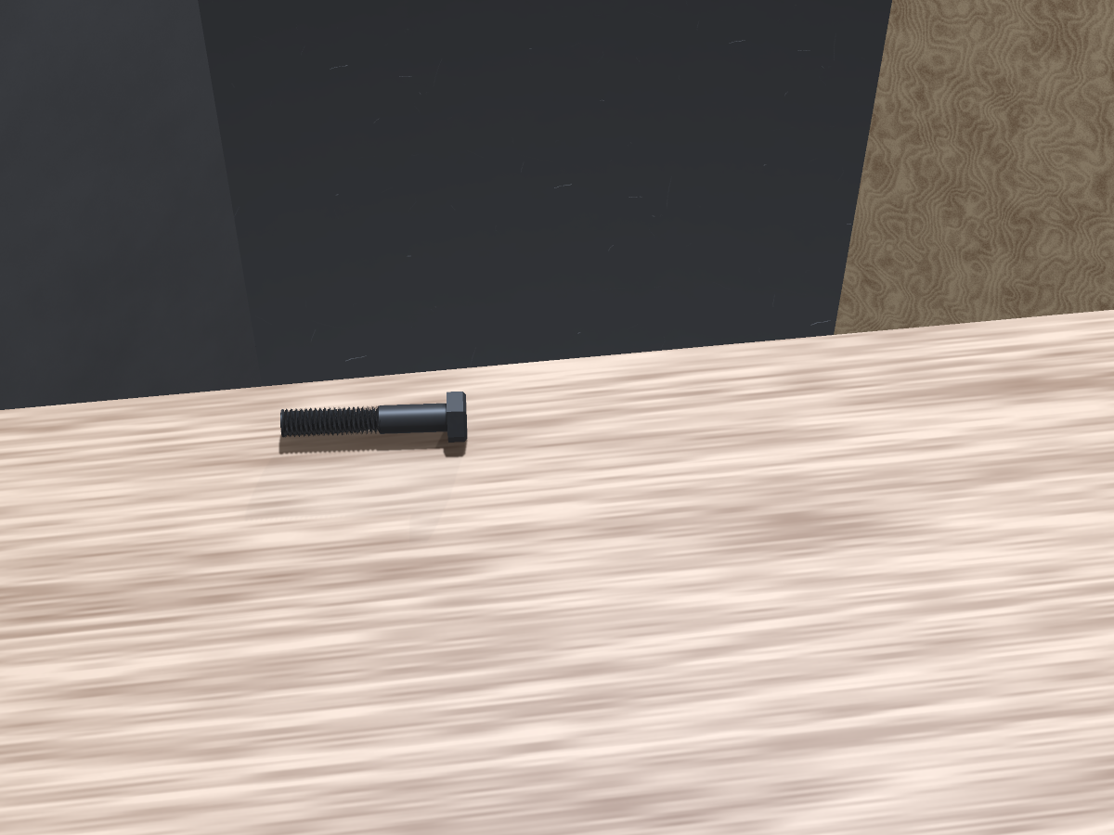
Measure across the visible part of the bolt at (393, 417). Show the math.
True span: about 3.1 cm
Opposite edges: (280, 417), (466, 417)
Apparent span = 466 - 280 = 186 px
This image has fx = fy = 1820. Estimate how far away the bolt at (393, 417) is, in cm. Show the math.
Distance from the camera = focal length * true span / apparent span = 1820 * 3.1 / 186 = 30.3 cm
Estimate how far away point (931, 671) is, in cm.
27.8
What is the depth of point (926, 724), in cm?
27.2
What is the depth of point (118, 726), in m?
0.270
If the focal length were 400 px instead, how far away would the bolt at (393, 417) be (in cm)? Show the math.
Distance from the camera = focal length * true span / apparent span = 400 * 3.1 / 186 = 6.7 cm
